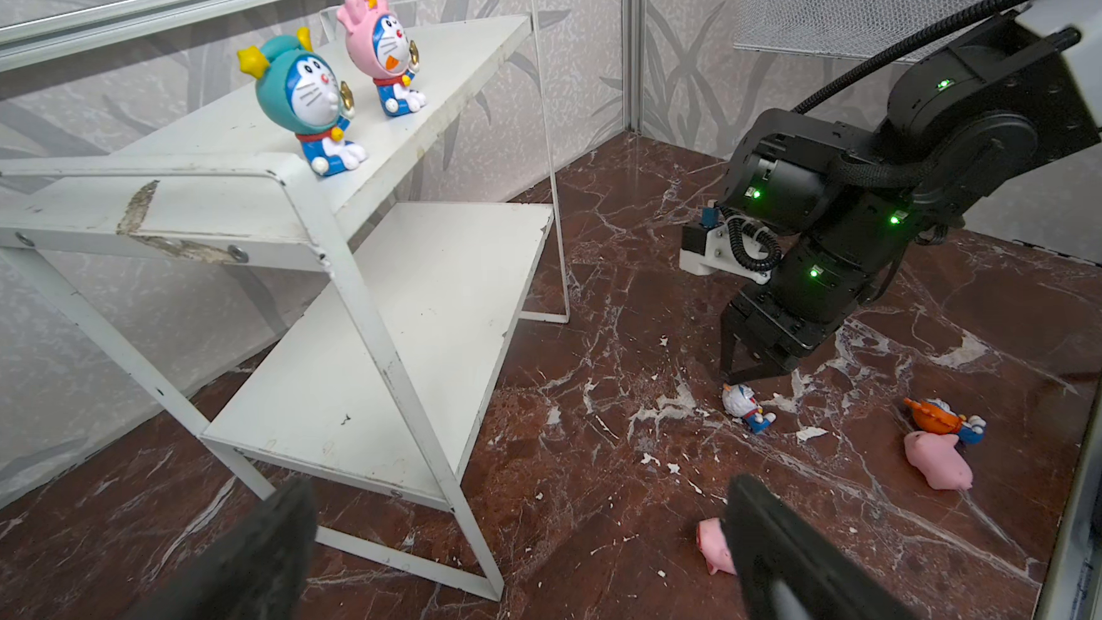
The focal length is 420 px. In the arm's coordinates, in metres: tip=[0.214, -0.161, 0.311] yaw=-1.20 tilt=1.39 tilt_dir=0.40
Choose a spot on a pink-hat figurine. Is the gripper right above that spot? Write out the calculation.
Pink-hat figurine: at (385, 52)
Spot straight below the gripper: below the picture
Error right in the picture ≈ -0.049 m
Error up in the picture ≈ 0.164 m
Picture right, in the arm's axes = (cos(yaw), sin(yaw)) = (cos(-1.20), sin(-1.20)) = (0.362, -0.932)
Picture up, in the arm's axes = (-sin(yaw), cos(yaw)) = (0.932, 0.362)
Move = error right × picture right + error up × picture up = -0.049 × (0.362, -0.932) + 0.164 × (0.932, 0.362) = (0.135, 0.105) m
Target = tip + move = (0.214, -0.161) + (0.135, 0.105) = (0.349, -0.056) m
Distance to move = √(0.135² + 0.105²) = 0.171 m
Lined up (within 0.02 m)? 0.171 ≥ 0.02, so no
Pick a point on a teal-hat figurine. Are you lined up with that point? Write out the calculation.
Teal-hat figurine: at (308, 103)
Spot straight below the gripper: below the picture
Error right in the picture ≈ -0.066 m
Error up in the picture ≈ 0.110 m
Picture right, in the arm's axes = (cos(yaw), sin(yaw)) = (cos(-1.20), sin(-1.20)) = (0.362, -0.932)
Picture up, in the arm's axes = (-sin(yaw), cos(yaw)) = (0.932, 0.362)
Move = error right × picture right + error up × picture up = -0.066 × (0.362, -0.932) + 0.110 × (0.932, 0.362) = (0.079, 0.101) m
Target = tip + move = (0.214, -0.161) + (0.079, 0.101) = (0.293, -0.060) m
Distance to move = √(0.079² + 0.101²) = 0.128 m
Lined up (within 0.02 m)? 0.128 ≥ 0.02, so no
